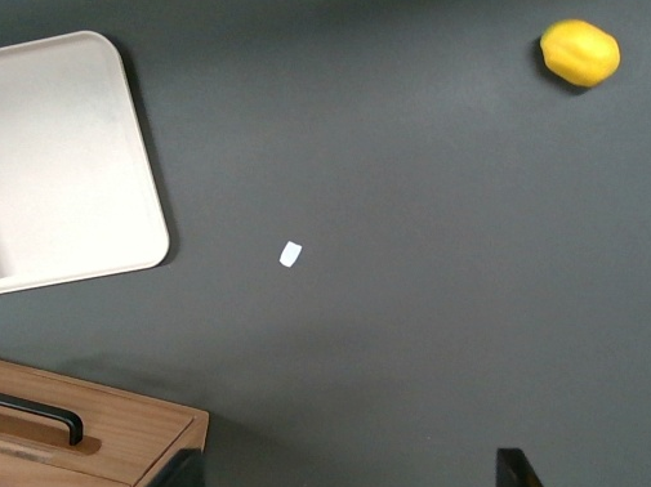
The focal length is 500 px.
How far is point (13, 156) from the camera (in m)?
0.577
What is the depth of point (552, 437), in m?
0.619
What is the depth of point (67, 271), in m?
0.602
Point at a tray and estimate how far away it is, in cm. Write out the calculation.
Location: (58, 197)
Endpoints: (24, 44), (65, 281)
Size in pixels = sqrt((65 - 24)^2 + (281 - 44)^2) = 241 px
Physical size: about 26.9 cm
Depth = focal length * physical size / size in pixels = 500 * 26.9 / 241 = 55.8 cm
